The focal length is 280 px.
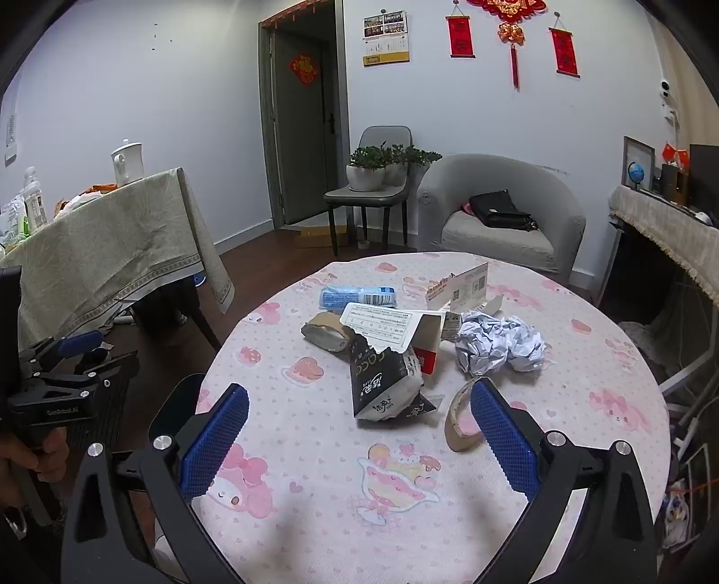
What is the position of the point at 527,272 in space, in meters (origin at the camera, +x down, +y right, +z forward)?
(-0.049, 0.265, 0.373)

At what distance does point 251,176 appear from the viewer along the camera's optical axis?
6.618ft

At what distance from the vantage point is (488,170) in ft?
4.070

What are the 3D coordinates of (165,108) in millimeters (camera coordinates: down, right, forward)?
(-1304, -1293, 1148)

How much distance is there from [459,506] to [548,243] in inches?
44.95

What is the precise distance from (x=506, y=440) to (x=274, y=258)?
1.862 meters

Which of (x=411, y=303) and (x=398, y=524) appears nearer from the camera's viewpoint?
(x=398, y=524)

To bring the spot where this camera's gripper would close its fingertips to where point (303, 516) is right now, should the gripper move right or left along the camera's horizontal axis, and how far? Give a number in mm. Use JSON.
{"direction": "left", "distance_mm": 34}

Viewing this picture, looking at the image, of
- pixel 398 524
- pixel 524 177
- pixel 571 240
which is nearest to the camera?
pixel 398 524

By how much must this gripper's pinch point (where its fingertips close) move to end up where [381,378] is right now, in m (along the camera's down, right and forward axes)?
(0.012, 0.014, 0.045)

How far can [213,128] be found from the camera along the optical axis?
1537mm

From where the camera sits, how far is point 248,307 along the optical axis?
1295 mm

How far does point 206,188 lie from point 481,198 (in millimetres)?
1851

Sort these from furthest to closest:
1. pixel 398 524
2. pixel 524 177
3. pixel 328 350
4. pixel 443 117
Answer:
pixel 443 117 → pixel 524 177 → pixel 328 350 → pixel 398 524

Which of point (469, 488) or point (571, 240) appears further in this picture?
point (571, 240)

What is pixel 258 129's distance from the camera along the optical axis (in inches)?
74.02

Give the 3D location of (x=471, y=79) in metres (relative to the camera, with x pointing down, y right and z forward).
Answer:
(-1.259, 0.634, 1.066)

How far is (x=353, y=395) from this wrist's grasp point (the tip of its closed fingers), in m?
0.071

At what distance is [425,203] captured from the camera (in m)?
0.994

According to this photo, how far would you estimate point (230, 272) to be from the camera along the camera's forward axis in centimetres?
166.3

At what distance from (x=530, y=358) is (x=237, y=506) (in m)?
0.238

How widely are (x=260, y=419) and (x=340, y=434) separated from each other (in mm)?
64

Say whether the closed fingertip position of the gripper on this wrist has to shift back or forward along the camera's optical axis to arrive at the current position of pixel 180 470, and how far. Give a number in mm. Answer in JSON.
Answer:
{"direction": "back", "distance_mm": 73}

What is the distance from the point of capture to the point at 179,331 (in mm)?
1148

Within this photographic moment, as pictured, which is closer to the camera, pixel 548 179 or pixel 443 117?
pixel 548 179

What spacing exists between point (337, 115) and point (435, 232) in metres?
2.314

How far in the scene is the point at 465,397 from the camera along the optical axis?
0.192 meters
